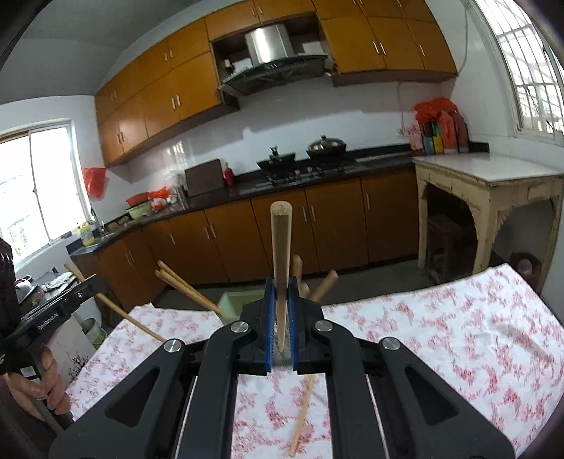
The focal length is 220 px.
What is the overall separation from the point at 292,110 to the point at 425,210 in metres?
1.384

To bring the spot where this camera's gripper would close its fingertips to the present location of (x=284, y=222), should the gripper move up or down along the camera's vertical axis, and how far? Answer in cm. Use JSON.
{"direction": "up", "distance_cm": 4.0}

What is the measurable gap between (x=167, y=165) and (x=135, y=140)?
507 millimetres

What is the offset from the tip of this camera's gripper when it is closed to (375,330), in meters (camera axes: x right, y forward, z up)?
(0.192, 0.254, -0.170)

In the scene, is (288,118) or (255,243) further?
(288,118)

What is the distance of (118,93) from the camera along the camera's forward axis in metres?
1.473

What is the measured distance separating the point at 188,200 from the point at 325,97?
1589mm

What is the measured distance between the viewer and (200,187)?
205.7 centimetres

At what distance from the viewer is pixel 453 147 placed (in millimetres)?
1264

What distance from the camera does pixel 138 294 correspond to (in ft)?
5.188

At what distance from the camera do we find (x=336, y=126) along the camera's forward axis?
173.7cm

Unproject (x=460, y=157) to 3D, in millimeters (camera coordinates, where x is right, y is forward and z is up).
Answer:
(1143, 982, 459)

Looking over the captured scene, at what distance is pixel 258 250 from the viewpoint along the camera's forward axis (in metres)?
1.653

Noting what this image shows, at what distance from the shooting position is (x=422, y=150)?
157.1cm

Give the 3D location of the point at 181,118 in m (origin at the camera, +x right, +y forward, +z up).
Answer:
(-0.857, 1.539, 0.941)

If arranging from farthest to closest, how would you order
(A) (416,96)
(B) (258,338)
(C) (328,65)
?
(A) (416,96), (C) (328,65), (B) (258,338)

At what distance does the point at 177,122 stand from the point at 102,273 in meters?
1.417

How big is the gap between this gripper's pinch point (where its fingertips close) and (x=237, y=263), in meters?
1.657

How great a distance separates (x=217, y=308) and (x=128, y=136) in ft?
7.368

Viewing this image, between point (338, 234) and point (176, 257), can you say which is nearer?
point (338, 234)

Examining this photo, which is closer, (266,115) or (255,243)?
(255,243)

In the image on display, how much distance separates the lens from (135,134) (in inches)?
64.61

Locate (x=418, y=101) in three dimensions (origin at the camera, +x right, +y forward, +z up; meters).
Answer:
(1.299, 1.489, 1.210)

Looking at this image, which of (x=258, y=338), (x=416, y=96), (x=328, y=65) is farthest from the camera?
(x=416, y=96)

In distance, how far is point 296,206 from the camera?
1474 millimetres

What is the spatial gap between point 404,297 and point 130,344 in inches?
29.26

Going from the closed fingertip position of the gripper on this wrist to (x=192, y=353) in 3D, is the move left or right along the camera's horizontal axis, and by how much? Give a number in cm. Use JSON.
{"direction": "left", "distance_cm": 3.6}
